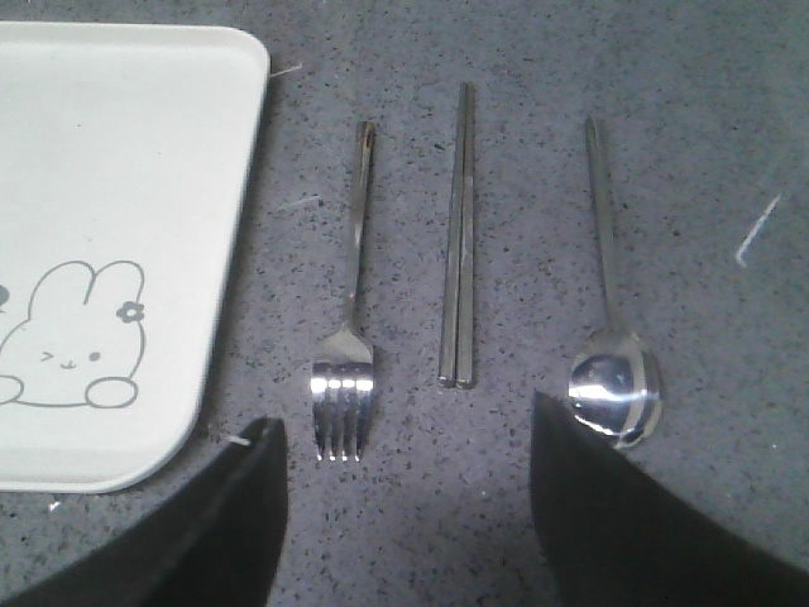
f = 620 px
fingertips to the silver fork at 341,385, forward component along the tool axis only? 12.6 cm.
The distance from the gripper fingertips to the spoon at 613,388 is what? 16.3 cm away.
Quick one: lateral offset from the jaws to the silver fork at 341,385? Looks like 2.8 cm to the left.
